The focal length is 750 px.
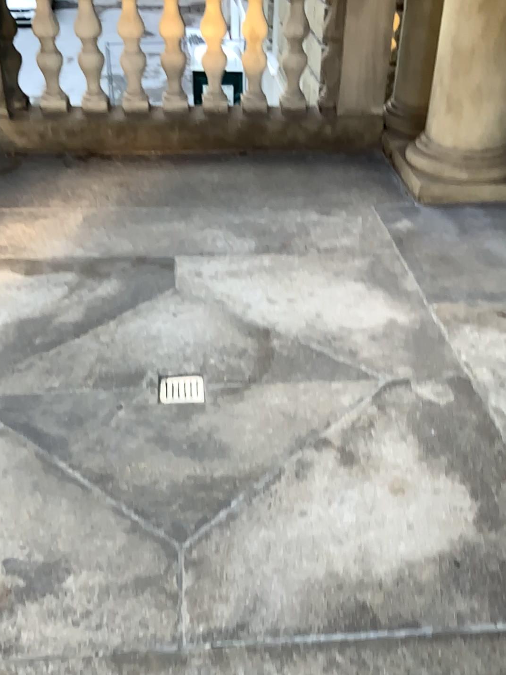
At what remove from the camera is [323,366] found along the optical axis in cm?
260

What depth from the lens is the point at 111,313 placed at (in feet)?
9.43

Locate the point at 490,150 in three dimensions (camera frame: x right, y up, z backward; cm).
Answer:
(120, 94, -382)

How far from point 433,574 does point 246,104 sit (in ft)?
10.6

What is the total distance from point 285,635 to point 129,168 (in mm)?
3112

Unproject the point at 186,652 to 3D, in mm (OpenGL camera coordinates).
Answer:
(-147, -694, -1631)

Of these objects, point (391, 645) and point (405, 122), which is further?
point (405, 122)

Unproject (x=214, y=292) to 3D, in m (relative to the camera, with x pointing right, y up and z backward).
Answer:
(-0.15, 0.18, -3.03)

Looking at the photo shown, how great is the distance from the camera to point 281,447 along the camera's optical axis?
2.24 metres

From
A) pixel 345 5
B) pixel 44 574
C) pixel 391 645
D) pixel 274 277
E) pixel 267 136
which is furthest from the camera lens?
pixel 267 136

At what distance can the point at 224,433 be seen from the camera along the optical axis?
7.50ft

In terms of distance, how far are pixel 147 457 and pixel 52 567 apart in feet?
1.48

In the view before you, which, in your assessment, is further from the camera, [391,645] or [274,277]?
[274,277]

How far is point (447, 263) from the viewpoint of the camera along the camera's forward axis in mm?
3305

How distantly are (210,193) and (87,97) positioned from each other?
98cm

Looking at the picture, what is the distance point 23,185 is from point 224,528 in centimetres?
262

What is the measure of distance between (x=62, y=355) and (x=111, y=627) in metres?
1.16

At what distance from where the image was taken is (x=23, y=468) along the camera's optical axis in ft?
6.99

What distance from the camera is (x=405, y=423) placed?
2.35 metres

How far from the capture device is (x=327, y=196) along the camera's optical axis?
3913 millimetres

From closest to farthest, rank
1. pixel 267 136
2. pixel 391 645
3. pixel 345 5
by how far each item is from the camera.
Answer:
pixel 391 645 < pixel 345 5 < pixel 267 136

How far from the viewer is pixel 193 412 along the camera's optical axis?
7.78 feet

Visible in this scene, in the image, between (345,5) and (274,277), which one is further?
(345,5)
